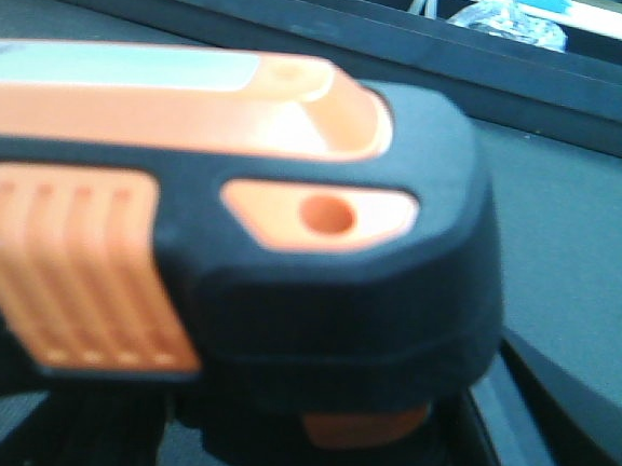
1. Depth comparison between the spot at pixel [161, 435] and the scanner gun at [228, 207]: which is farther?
The spot at pixel [161, 435]
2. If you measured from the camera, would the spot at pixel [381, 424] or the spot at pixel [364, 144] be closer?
The spot at pixel [364, 144]
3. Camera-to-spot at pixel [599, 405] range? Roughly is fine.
75 millimeters
